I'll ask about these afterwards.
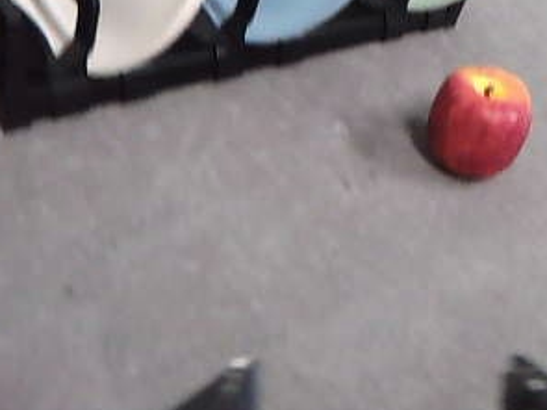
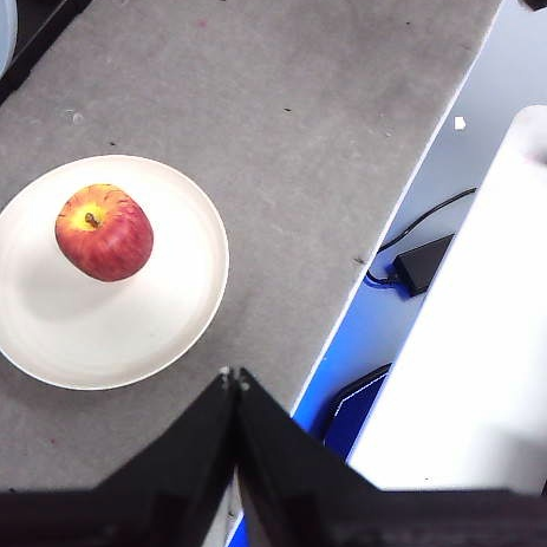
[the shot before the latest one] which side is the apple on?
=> Right.
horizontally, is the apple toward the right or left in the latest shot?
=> Left.
